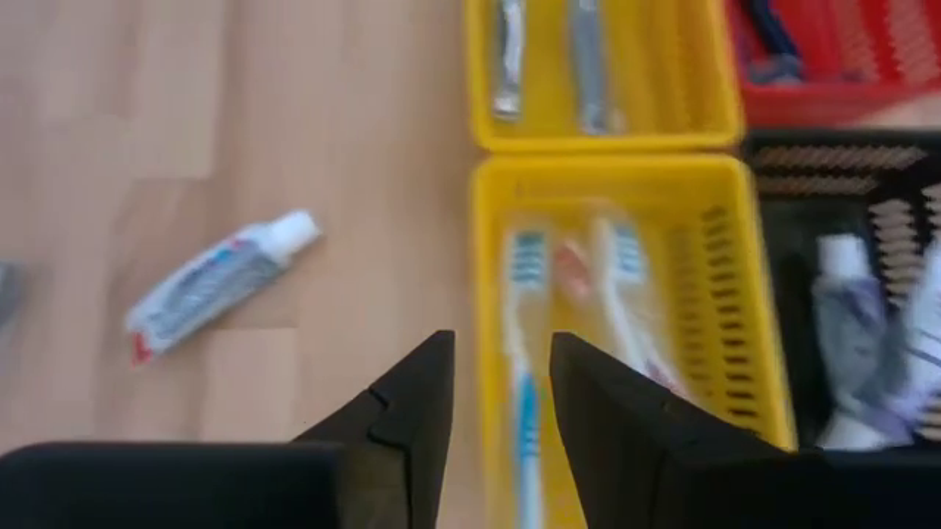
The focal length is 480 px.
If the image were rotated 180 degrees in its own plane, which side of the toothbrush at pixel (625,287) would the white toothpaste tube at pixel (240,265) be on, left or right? Right
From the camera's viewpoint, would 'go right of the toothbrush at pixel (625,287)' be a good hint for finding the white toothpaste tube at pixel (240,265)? No
